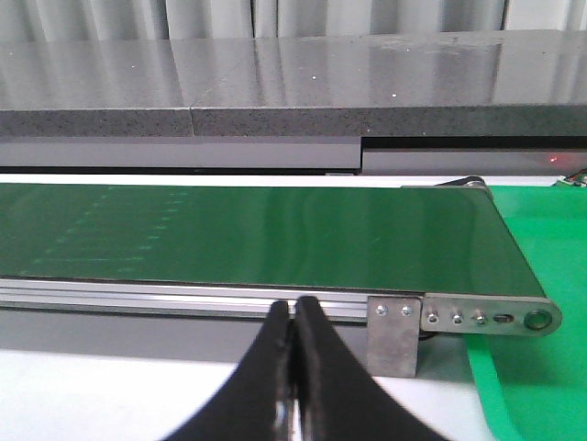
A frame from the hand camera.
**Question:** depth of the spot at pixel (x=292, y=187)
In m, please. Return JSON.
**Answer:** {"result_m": 0.427}

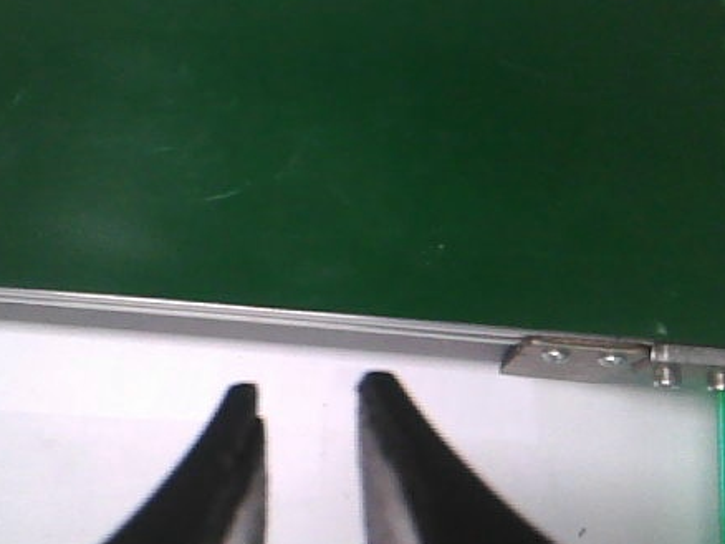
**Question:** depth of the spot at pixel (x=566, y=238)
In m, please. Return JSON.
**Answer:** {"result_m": 0.245}

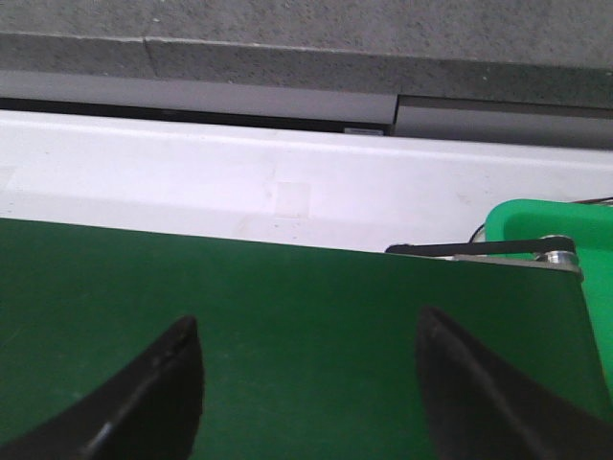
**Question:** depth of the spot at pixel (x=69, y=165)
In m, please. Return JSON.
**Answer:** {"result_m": 0.440}

